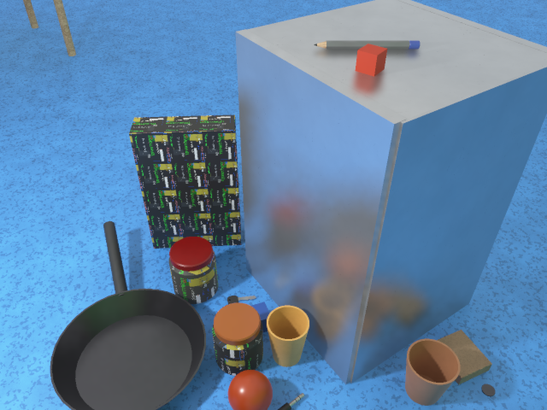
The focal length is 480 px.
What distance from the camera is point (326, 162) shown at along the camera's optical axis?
584 millimetres

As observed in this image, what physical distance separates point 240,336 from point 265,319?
10.5 cm

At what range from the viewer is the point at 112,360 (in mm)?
791

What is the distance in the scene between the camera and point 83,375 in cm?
76.9

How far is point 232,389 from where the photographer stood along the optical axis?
699 millimetres

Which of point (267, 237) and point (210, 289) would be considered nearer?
point (267, 237)

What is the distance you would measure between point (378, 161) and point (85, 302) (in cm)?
63.8

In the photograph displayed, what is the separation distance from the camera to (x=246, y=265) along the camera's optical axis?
94.6 centimetres

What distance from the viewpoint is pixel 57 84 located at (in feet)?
5.220

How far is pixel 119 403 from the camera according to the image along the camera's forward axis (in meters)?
0.733

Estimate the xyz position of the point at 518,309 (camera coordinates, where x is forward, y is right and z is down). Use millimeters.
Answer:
(879, 447, 191)

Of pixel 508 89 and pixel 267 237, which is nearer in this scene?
pixel 508 89

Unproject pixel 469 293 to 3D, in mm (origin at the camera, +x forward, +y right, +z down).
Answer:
(859, 350, 158)

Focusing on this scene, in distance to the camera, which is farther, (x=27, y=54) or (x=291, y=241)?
(x=27, y=54)

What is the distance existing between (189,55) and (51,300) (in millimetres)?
1158

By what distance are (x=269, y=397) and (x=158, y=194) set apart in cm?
42.2

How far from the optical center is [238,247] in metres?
1.001

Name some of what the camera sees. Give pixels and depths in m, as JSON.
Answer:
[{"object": "pan", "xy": [127, 347], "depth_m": 0.810}, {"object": "jar", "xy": [193, 269], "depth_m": 0.827}, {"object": "box", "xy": [467, 356], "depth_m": 0.780}]
